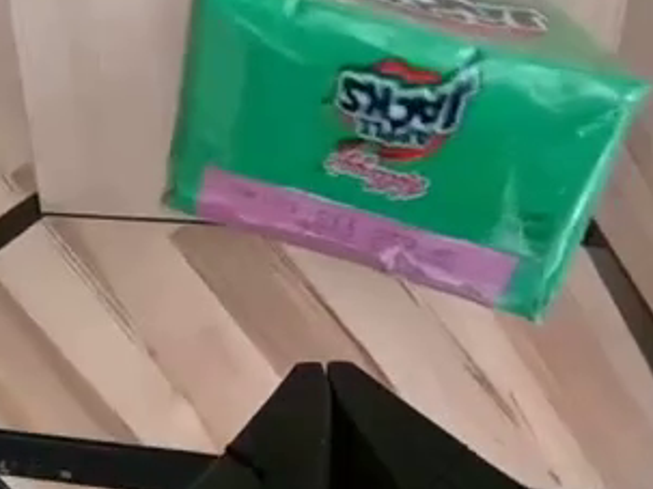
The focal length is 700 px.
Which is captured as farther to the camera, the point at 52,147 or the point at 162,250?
the point at 162,250

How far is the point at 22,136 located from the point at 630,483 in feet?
1.054

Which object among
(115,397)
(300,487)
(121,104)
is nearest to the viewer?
(300,487)

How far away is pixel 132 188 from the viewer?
254mm

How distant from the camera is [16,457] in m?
0.132

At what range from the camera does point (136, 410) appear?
13.87 inches

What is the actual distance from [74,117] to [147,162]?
0.031m

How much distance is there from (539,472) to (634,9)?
0.208 meters

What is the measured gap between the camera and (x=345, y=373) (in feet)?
0.327

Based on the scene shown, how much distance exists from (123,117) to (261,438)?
19.2cm

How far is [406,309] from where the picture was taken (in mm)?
312

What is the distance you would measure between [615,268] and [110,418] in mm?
252

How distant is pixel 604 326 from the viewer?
305mm

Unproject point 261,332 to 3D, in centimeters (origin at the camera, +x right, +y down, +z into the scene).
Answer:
(-3.1, 4.2, 32.5)

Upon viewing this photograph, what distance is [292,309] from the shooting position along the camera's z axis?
31.9 cm

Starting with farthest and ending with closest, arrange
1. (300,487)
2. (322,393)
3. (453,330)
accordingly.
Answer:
1. (453,330)
2. (322,393)
3. (300,487)

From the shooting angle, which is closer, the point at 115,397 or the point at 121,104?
the point at 121,104

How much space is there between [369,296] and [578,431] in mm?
116

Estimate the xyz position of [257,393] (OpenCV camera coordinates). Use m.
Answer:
(-0.034, 0.073, 0.339)

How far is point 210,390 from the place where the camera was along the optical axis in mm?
342

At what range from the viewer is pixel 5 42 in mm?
285

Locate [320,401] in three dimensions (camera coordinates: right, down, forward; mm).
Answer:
(-1, 20, 88)
